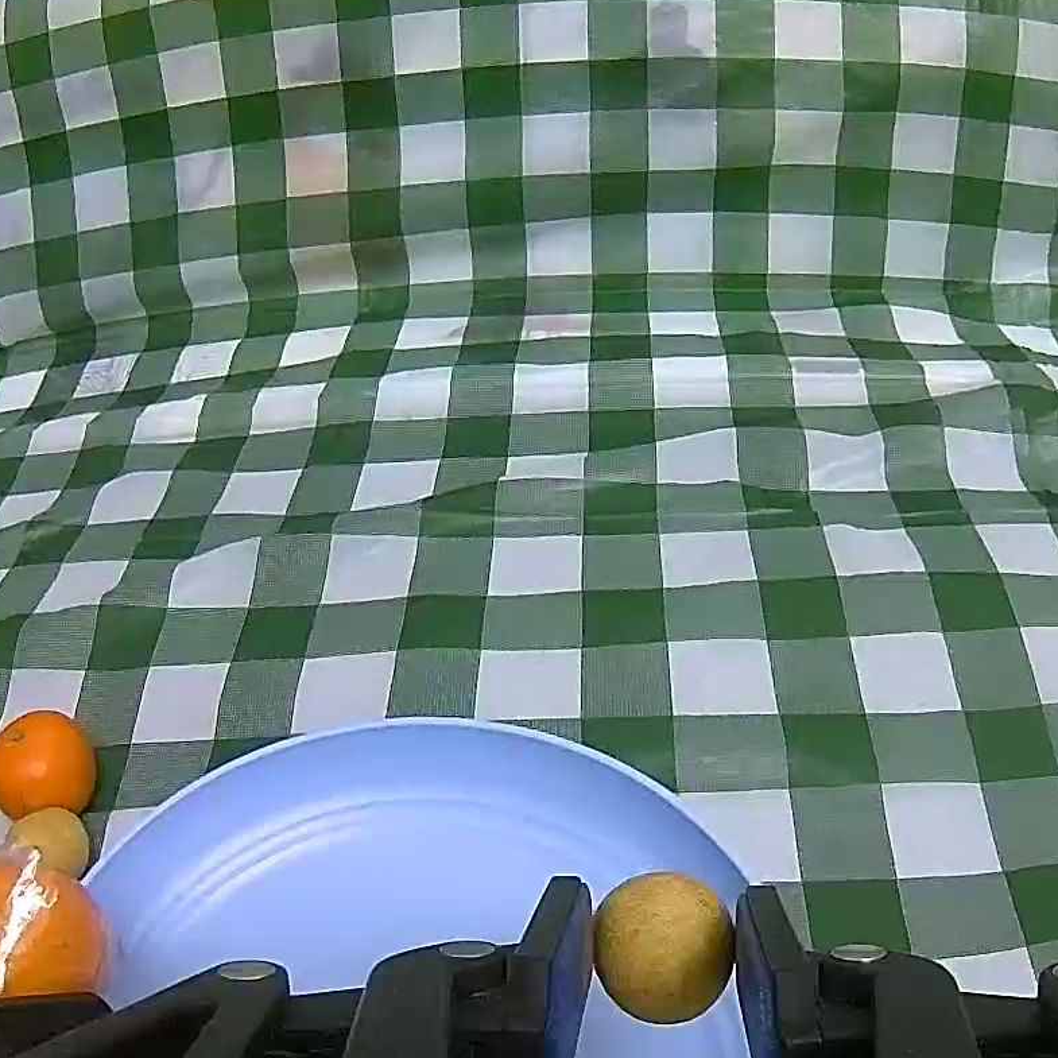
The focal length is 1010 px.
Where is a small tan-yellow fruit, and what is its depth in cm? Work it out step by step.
Location: (662, 937)
Edges: (663, 872), (663, 1023)
Size in the image = 1023 - 872 = 151 px
Real size ≈ 2.1 cm
Depth = focal length * real size / size in the image = 1010 * 2.1 / 151 = 14.0 cm
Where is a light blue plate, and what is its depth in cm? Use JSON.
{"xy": [333, 852], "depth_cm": 27.3}
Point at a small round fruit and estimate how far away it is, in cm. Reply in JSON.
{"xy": [41, 762], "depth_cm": 27.6}
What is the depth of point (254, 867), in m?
0.27
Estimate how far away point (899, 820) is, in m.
0.29
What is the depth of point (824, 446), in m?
0.41
